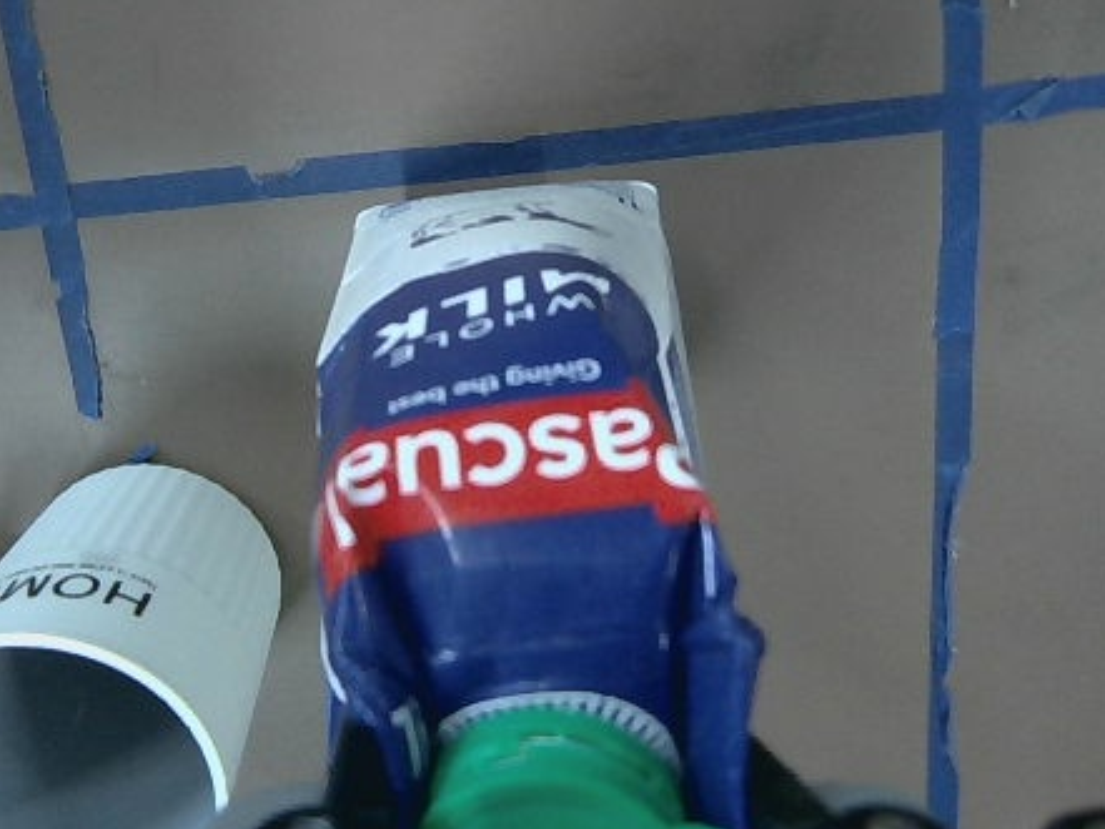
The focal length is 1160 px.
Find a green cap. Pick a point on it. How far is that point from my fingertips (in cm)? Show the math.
Where the fingertips would meet: pixel (531, 738), depth ≈ 16.0 cm
Green cap: pixel (552, 810), depth ≈ 11.9 cm
Ahead = object depth - fingertip depth = 11.9 - 16.0 = -4.1 cm
Right of the fingertips ≈ -0.1 cm
Down from the fingertips ≈ -0.8 cm
Total distance = sqrt(ahead^2 + right^2 + down^2) = sqrt((-4.1)^2 + (-0.1)^2 + (-0.8)^2) = 4.2 cm
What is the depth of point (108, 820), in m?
0.305
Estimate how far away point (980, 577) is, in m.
0.343
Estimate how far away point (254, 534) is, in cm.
33.8
